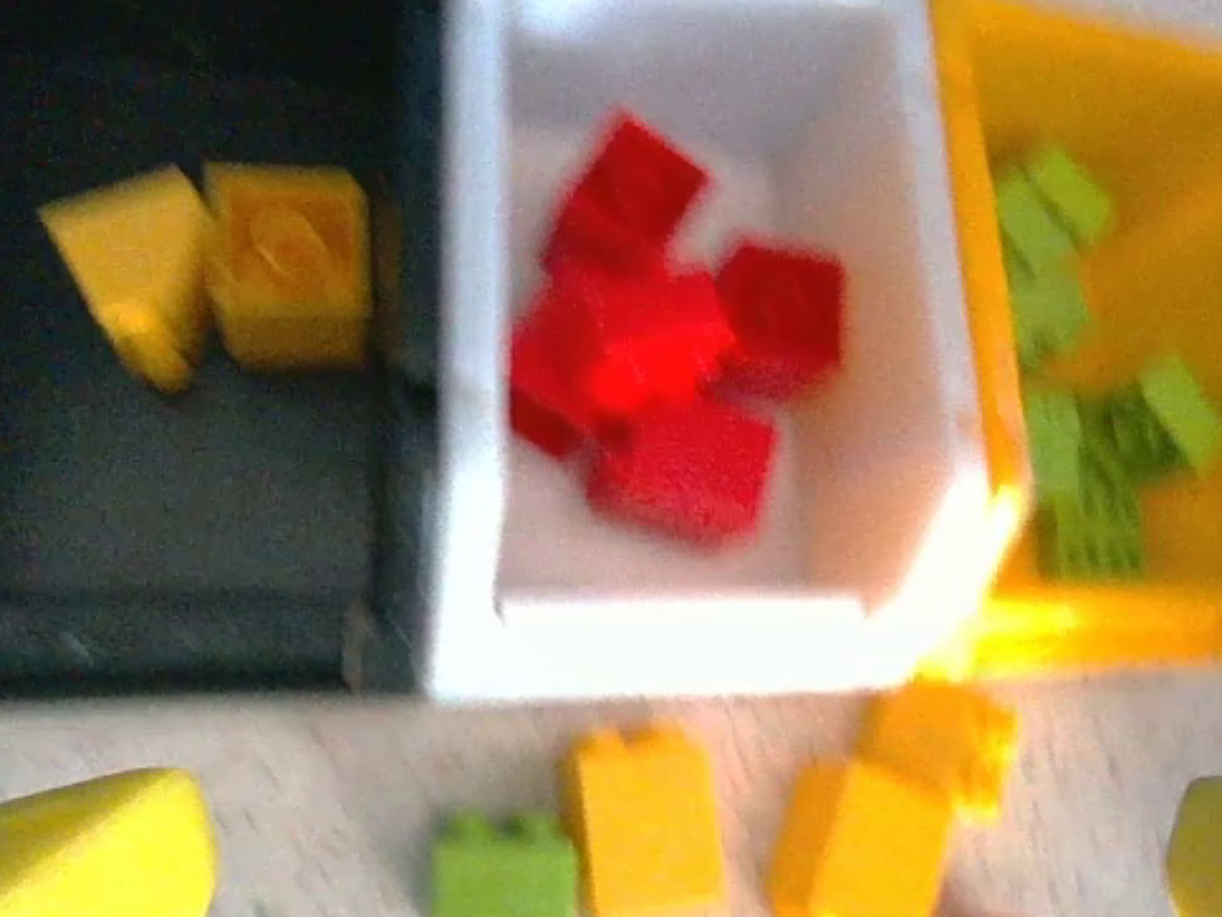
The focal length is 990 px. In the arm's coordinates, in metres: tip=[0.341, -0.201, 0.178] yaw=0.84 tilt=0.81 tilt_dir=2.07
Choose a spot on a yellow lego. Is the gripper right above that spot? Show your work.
Yellow lego: at (637, 794)
Where the gripper would land: (464, 774)
Offset right in the picture ≈ 0.036 m
Offset up in the picture ≈ -0.003 m
Picture right, in the arm's axes = (cos(yaw), sin(yaw)) = (cos(0.84), sin(0.84)) = (0.667, 0.745)
Picture up, in the arm's axes = (-sin(yaw), cos(yaw)) = (-0.745, 0.667)
Move = offset right × picture right + offset up × picture up = 0.036 × (0.667, 0.745) + (-0.003) × (-0.745, 0.667) = (0.026, 0.025) m
Goal = tip + move = (0.341, -0.201) + (0.026, 0.025) = (0.367, -0.176) m
Distance to move = √(0.026² + 0.025²) = 0.036 m
Lined up (within 0.02 m)? 0.036 ≥ 0.02, so no
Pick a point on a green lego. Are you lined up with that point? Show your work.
Green lego: at (503, 880)
Where the gripper would land: (464, 774)
Offset right in the picture ≈ 0.006 m
Offset up in the picture ≈ -0.022 m
Picture right, in the arm's axes = (cos(yaw), sin(yaw)) = (cos(0.84), sin(0.84)) = (0.667, 0.745)
Picture up, in the arm's axes = (-sin(yaw), cos(yaw)) = (-0.745, 0.667)
Move = offset right × picture right + offset up × picture up = 0.006 × (0.667, 0.745) + (-0.022) × (-0.745, 0.667) = (0.020, -0.010) m
Goal = tip + move = (0.341, -0.201) + (0.020, -0.010) = (0.361, -0.211) m
Distance to move = √(0.020² + (-0.010)²) = 0.022 m
Lined up (within 0.02 m)? 0.022 ≥ 0.02, so no
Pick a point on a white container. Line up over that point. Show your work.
White container: at (778, 61)
Where the gripper would land: (464, 774)
Offset right in the picture ≈ 0.066 m
Offset up in the picture ≈ 0.189 m
Picture right, in the arm's axes = (cos(yaw), sin(yaw)) = (cos(0.84), sin(0.84)) = (0.667, 0.745)
Picture up, in the arm's axes = (-sin(yaw), cos(yaw)) = (-0.745, 0.667)
Move = offset right × picture right + offset up × picture up = 0.066 × (0.667, 0.745) + 0.189 × (-0.745, 0.667) = (-0.097, 0.175) m
Goal = tip + move = (0.341, -0.201) + (-0.097, 0.175) = (0.244, -0.026) m
Distance to move = √((-0.097)² + 0.175²) = 0.200 m
Already lined up (within 0.02 m)? 0.200 ≥ 0.02, so no
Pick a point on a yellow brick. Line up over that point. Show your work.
Yellow brick: at (940, 736)
Where the gripper would land: (464, 774)
Offset right in the picture ≈ 0.122 m
Offset up in the picture ≈ 0.011 m
Picture right, in the arm's axes = (cos(yaw), sin(yaw)) = (cos(0.84), sin(0.84)) = (0.667, 0.745)
Picture up, in the arm's axes = (-sin(yaw), cos(yaw)) = (-0.745, 0.667)
Move = offset right × picture right + offset up × picture up = 0.122 × (0.667, 0.745) + 0.011 × (-0.745, 0.667) = (0.073, 0.098) m
Goal = tip + move = (0.341, -0.201) + (0.073, 0.098) = (0.414, -0.103) m
Distance to move = √(0.073² + 0.098²) = 0.122 m
Already lined up (within 0.02 m)? 0.122 ≥ 0.02, so no
